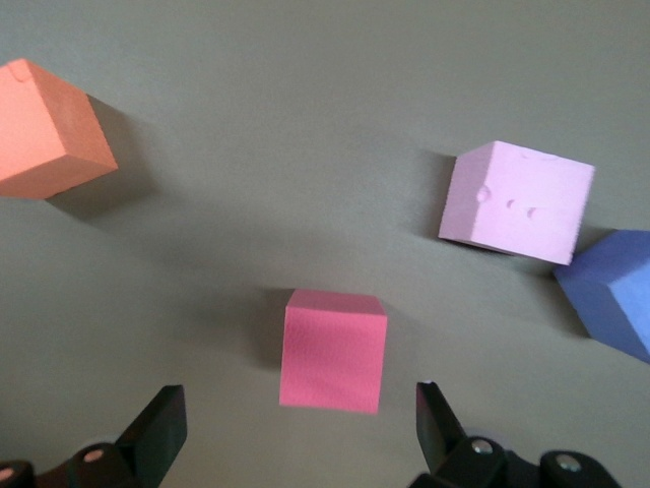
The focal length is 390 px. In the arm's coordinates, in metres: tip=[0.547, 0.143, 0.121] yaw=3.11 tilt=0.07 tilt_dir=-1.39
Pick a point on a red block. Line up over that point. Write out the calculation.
Red block: at (333, 349)
Spot straight below the gripper: (309, 344)
Gap right in the picture ≈ 0.013 m
Gap up in the picture ≈ -0.004 m
Picture right, in the arm's axes = (cos(yaw), sin(yaw)) = (cos(3.11), sin(3.11)) = (-1.000, 0.032)
Picture up, in the arm's axes = (-sin(yaw), cos(yaw)) = (-0.032, -1.000)
Move = gap right × picture right + gap up × picture up = 0.013 × (-1.000, 0.032) + (-0.004) × (-0.032, -1.000) = (-0.013, 0.004) m
Target = tip + move = (0.547, 0.143) + (-0.013, 0.004) = (0.534, 0.147) m
Distance to move = √((-0.013)² + 0.004²) = 0.014 m
Lined up before the move (within 0.02 m)? 0.014 < 0.02, so yes
